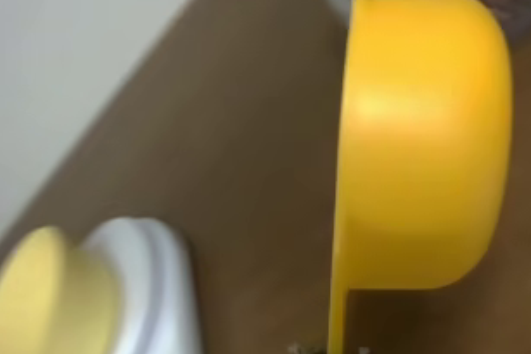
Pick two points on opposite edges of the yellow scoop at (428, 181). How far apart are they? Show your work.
Physical size ≈ 2.9 cm
Endpoints: (337, 175), (503, 186)
Apparent size = √((503 - 337)² + (186 - 175)²) = 166 px
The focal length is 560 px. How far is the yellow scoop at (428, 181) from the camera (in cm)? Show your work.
Distance from the camera = focal length × physical size / apparent size = 560 × 2.9 / 166 = 9.8 cm
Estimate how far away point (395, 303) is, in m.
0.255
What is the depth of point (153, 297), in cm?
34.3
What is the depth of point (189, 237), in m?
0.405
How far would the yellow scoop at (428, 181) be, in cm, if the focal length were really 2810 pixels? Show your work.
Distance from the camera = focal length × physical size / apparent size = 2810 × 2.9 / 166 = 49.1 cm
